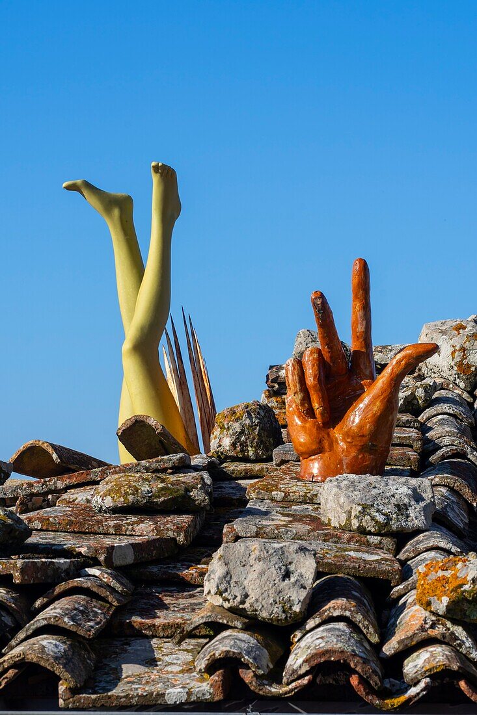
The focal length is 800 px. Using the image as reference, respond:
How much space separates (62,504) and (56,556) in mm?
1812

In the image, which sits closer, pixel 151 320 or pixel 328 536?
pixel 328 536

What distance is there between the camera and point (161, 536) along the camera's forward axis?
18.5 feet

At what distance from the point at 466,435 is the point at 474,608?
5712 millimetres

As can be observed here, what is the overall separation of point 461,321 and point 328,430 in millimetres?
5699

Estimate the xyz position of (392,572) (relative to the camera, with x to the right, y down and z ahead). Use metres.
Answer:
(0.94, 1.32, 4.89)

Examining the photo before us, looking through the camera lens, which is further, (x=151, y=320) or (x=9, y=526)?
(x=151, y=320)

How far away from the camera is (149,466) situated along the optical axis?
24.5 feet

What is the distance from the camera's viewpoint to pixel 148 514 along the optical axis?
20.4 ft

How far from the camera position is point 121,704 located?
3.88 metres

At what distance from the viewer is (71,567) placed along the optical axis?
16.7 ft

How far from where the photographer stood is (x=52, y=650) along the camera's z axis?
162 inches

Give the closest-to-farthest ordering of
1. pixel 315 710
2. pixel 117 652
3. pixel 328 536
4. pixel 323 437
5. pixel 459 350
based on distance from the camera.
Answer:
pixel 315 710, pixel 117 652, pixel 328 536, pixel 323 437, pixel 459 350

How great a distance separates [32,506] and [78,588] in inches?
118

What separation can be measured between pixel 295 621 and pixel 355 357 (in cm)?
413

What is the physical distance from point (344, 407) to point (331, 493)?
202cm

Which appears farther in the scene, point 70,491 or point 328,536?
point 70,491

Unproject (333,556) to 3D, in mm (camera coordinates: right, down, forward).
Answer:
(593, 1245, 4996)

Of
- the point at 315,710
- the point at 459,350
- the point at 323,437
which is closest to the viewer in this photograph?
the point at 315,710

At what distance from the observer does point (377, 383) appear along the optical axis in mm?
6848

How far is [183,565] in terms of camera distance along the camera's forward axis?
560 cm

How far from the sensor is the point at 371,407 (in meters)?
6.83

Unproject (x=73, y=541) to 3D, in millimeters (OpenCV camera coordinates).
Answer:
(-1157, 1291, 5621)
